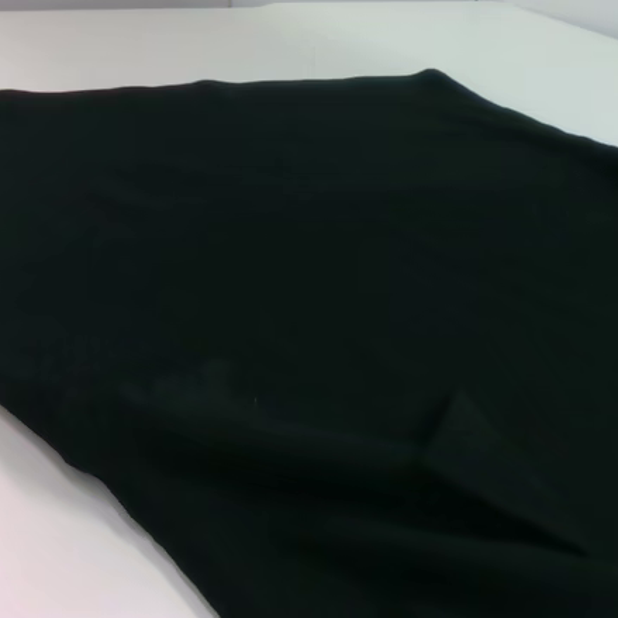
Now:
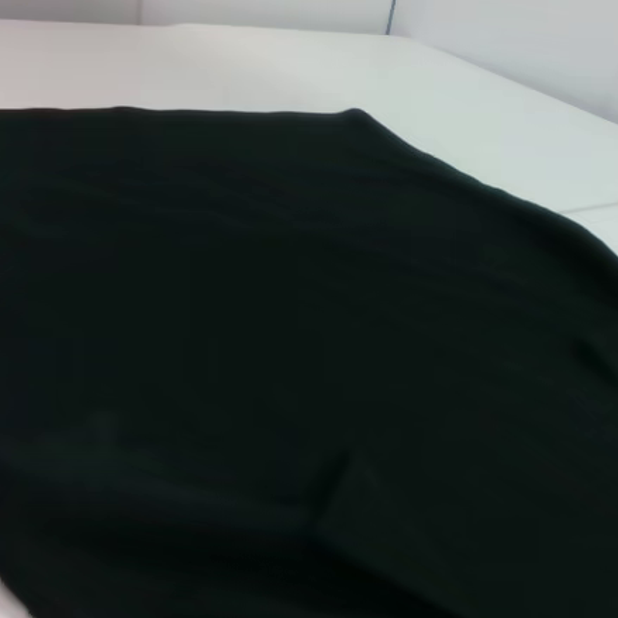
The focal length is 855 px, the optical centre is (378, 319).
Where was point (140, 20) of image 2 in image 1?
[230, 3]
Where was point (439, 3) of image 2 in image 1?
out of view
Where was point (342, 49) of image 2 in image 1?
[432, 17]
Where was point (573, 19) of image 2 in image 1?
out of view
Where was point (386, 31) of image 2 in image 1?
out of view
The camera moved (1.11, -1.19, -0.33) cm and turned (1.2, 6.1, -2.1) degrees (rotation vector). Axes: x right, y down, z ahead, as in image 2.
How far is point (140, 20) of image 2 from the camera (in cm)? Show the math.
Same point in image 1: (230, 3)
Lens distortion: small
With the camera's turn undone = (230, 3) rotated by (-1.2, -6.1, 2.1) degrees = (147, 9)
Disparity in y = 9 − 20 = -11 px
Pixels from centre = 9 − 319 = -310 px
Depth = (focal length × move down − pixels from centre × move ahead) / disparity = (855 × (-1.19) − (-310) × (-0.33)) / (-11) = (-1017.45 − 102.3) / (-11) = -1119.75 / (-11) = 101.8 cm
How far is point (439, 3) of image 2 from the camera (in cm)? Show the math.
Same point in image 1: out of view, so can't triangulate
Estimated depth ≈ 124.1 cm
